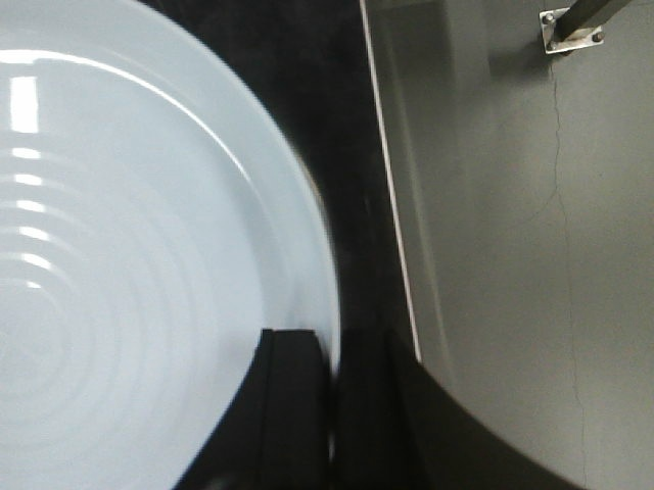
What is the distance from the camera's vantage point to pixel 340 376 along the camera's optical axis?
3.88 inches

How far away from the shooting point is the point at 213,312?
0.140m

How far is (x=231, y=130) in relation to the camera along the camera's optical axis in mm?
136

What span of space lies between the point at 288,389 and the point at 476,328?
0.892 metres

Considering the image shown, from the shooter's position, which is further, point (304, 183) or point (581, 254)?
point (581, 254)

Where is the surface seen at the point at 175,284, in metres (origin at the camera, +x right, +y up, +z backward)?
(-0.042, -0.016, -0.142)

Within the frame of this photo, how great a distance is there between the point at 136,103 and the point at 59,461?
104mm

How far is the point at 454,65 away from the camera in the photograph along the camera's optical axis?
935 millimetres

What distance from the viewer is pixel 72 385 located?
14.5cm

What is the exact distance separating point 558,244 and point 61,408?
36.67 inches

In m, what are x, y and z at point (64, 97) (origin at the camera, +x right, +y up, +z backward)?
(-0.073, 0.036, -0.142)

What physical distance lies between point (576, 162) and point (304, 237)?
3.088 ft

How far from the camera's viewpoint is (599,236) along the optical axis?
0.961 m

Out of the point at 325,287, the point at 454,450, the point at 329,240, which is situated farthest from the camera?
the point at 329,240

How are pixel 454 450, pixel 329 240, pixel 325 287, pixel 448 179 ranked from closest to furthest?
pixel 454 450 → pixel 325 287 → pixel 329 240 → pixel 448 179

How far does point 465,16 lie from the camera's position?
95.4 cm

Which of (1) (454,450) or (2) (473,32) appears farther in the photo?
(2) (473,32)

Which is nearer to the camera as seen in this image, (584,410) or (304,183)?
(304,183)

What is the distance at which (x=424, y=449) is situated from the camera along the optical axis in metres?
0.074

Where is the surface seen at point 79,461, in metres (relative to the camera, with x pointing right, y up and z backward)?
(-0.070, -0.066, -0.144)

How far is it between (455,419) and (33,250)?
12.3 centimetres

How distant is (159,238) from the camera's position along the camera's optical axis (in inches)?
5.58
